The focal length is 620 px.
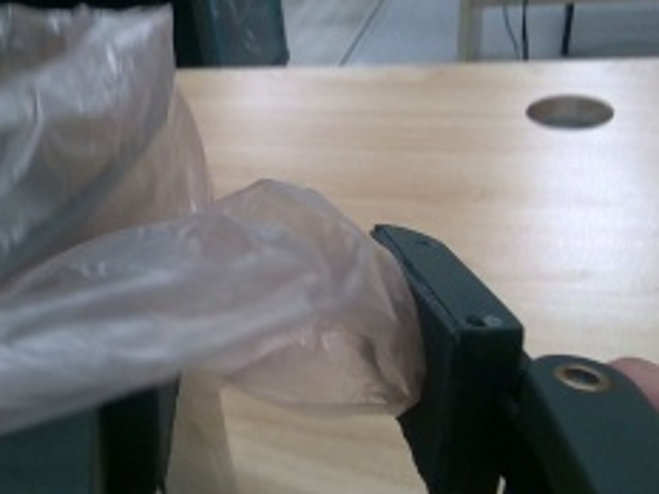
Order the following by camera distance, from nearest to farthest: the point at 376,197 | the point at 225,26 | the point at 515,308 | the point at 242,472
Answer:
1. the point at 242,472
2. the point at 515,308
3. the point at 376,197
4. the point at 225,26

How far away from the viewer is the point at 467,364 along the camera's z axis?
0.08 meters

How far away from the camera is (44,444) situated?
0.193ft

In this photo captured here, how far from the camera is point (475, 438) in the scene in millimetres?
81

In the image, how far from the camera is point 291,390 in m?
0.08

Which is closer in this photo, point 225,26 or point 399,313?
point 399,313

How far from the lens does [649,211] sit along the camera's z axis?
1.111ft

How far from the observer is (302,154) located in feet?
1.37

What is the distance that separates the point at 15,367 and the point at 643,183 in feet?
1.18

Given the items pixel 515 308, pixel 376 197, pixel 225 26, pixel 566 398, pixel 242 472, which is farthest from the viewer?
pixel 225 26

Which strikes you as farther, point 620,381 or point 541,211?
point 541,211

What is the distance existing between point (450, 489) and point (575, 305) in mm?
225

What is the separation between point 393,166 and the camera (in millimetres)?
395

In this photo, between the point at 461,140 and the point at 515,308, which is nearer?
the point at 515,308

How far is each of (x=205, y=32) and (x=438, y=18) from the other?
1.18 meters

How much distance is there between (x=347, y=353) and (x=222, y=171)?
13.47 inches

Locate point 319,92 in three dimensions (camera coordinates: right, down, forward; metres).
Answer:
(-0.009, -0.123, 0.494)

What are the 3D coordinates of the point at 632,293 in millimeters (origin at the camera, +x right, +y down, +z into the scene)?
(129, 20, 293)

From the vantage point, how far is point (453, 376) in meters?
0.08

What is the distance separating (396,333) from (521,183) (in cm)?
30.3

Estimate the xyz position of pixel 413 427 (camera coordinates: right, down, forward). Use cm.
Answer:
(1.1, 2.5, 9.0)

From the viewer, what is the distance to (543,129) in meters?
0.41

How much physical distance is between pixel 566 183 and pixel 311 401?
316 millimetres
